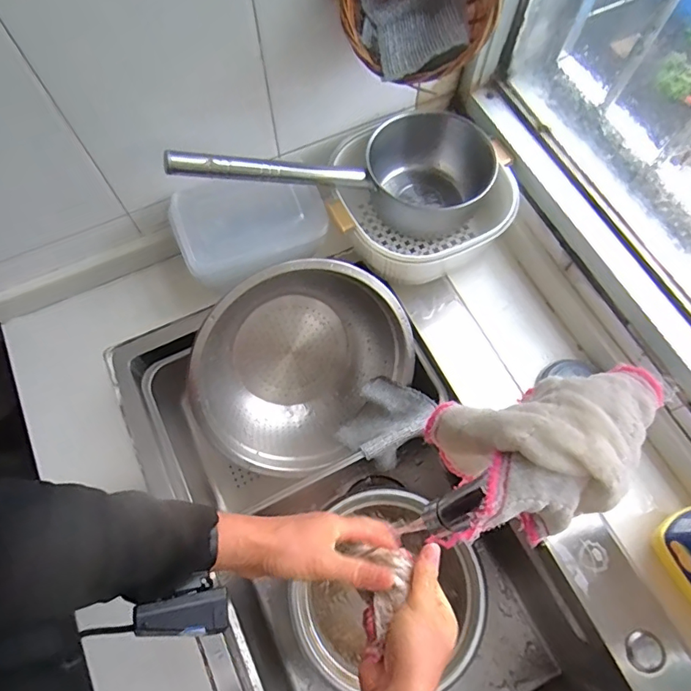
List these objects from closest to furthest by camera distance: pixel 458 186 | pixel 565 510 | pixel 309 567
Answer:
pixel 565 510 → pixel 309 567 → pixel 458 186

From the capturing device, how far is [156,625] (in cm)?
37.5

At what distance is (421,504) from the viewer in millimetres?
684

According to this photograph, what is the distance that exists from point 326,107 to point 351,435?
44.3cm

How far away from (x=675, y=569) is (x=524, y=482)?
1.431 ft

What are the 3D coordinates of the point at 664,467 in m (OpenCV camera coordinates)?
(0.365, 0.140, 0.561)

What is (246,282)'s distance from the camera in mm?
562

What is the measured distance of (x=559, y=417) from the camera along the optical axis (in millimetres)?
254

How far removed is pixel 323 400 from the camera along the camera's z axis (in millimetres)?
737

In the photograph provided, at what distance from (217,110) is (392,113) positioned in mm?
233

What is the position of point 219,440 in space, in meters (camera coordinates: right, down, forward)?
(-0.156, 0.118, 0.608)

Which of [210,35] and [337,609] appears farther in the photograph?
[337,609]

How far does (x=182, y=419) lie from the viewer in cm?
73.7

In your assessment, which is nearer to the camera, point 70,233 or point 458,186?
point 70,233

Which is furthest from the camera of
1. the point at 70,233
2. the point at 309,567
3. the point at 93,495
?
the point at 70,233

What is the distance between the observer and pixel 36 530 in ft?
1.109

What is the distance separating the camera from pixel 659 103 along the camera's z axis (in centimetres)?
57.9

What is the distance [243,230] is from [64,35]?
256mm

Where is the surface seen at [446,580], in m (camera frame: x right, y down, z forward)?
(0.136, 0.317, 0.663)

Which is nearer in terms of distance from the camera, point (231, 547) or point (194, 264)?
point (231, 547)

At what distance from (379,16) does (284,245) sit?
0.847ft

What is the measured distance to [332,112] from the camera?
65.8 cm

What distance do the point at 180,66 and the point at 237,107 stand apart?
79 millimetres
